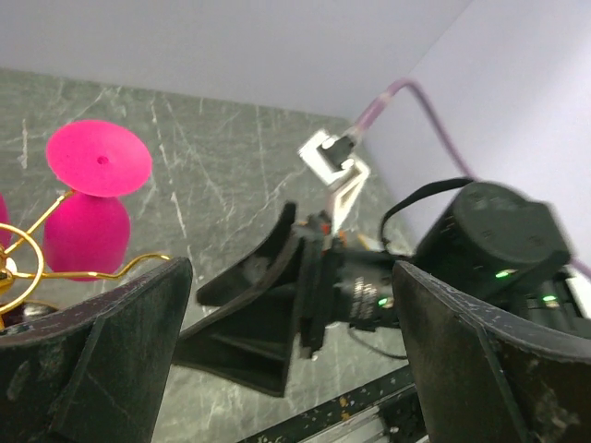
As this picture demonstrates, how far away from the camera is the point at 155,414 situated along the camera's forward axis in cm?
12.6

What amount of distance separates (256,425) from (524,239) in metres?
0.481

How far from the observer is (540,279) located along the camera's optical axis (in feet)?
0.694

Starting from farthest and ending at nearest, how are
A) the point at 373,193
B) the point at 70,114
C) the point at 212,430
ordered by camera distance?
1. the point at 373,193
2. the point at 70,114
3. the point at 212,430

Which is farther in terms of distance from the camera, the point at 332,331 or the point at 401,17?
the point at 401,17

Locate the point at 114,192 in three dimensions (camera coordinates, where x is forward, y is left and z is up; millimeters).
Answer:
(275, 138, 24)

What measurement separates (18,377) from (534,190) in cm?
89.1

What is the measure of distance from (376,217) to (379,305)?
0.714 meters

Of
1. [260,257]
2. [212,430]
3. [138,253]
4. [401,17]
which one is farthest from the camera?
[401,17]

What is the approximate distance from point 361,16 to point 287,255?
77.6 centimetres

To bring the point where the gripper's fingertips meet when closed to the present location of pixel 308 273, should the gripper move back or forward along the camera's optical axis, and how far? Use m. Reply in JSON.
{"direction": "forward", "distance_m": 0.045}

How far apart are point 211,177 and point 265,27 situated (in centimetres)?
32.9

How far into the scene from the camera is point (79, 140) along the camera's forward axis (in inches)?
11.19

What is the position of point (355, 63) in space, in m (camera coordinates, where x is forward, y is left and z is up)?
(0.914, -0.154, 0.409)

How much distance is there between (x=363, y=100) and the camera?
1.058 metres

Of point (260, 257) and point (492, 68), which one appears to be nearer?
point (260, 257)

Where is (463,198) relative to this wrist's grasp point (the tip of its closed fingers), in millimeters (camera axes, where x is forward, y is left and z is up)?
(53, -93, 33)

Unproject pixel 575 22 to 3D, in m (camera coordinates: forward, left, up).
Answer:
(0.687, -0.539, 0.386)

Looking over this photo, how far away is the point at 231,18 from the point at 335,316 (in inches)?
26.14

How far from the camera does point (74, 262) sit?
14.09 inches

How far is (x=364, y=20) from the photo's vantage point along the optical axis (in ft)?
2.633

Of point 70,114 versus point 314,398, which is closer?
point 314,398

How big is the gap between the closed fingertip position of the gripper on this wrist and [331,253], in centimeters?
8.2

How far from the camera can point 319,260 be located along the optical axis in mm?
196

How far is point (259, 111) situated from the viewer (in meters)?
0.930

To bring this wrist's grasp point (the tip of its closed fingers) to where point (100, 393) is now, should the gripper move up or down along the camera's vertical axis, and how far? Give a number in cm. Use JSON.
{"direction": "down", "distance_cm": 2.4}

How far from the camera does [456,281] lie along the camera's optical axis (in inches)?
8.22
